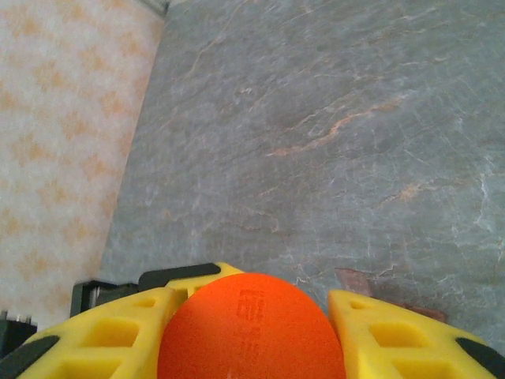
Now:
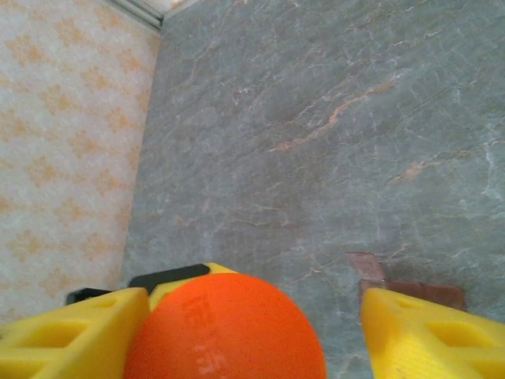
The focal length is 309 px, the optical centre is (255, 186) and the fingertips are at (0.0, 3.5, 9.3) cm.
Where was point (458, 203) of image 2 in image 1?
[450, 229]
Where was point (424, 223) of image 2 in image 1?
[414, 246]
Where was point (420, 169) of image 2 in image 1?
[416, 192]
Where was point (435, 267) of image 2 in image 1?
[421, 290]
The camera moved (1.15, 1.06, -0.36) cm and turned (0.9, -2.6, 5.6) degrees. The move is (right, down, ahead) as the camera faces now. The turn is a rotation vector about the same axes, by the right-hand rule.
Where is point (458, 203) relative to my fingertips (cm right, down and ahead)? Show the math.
Match in image 1: (450, 229)
Lens distortion: small
Corrected for the turn = (450, 229) rotated by (-0.9, 2.6, -5.6) degrees = (474, 215)
Shift in x = 474 − 458 = 16 px
Pixels from centre = 474 − 255 = 219 px
Depth = (focal length × move right − pixels from centre × move ahead) ÷ shift = (309 × 1.15 − 219 × (-0.36)) ÷ 16 = (355.35 − (-78.84)) ÷ 16 = 434.19 ÷ 16 = 27.1 cm
Right of the camera ≈ 18.0 cm
Down from the camera ≈ 1.5 cm
From the fingertips = (right, down, depth) − fingertips = (18.0, 1.5, 27.1) − (0.0, 3.5, 9.3) = (18.0, -2.0, 17.8) cm
Between the fingers? no
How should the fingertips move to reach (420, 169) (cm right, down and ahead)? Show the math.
Match in image 1: (416, 192)
Lens distortion: small
Corrected for the turn = (416, 192) rotated by (-0.9, 2.6, -5.6) degrees = (434, 180)
Shift in x = 434 − 420 = 14 px
Pixels from centre = 434 − 255 = 179 px
Depth = (focal length × move right − pixels from centre × move ahead) ÷ shift = (309 × 1.15 − 179 × (-0.36)) ÷ 14 = (355.35 − (-64.44)) ÷ 14 = 419.79 ÷ 14 = 30.0 cm
Right of the camera = (x − centre x) × depth ÷ focal length = (420 − 255) × 30.0 ÷ 309 = 16.0 cm
Down from the camera = (y − centre y) × depth ÷ focal length = (169 − 186) × 30.0 ÷ 309 = -1.7 cm
From the fingertips = (right, down, depth) − fingertips = (16.0, -1.7, 30.0) − (0.0, 3.5, 9.3) = (16.0, -5.2, 20.7) cm
Between the fingers? no
